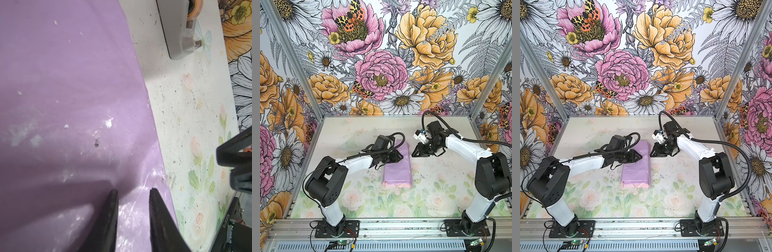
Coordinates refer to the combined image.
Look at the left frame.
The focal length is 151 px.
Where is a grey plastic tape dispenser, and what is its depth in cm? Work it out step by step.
Position in the image: (177, 23)
Edge pixels: (161, 23), (198, 15)
Span in the image = sqrt((198 - 161)**2 + (23 - 15)**2) = 38 px
Real span ~ 6.2 cm
Depth = focal length * real span / span in the image = 151 * 6.2 / 38 = 24.6 cm
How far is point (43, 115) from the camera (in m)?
0.07
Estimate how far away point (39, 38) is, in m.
0.07
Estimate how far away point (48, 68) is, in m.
0.07
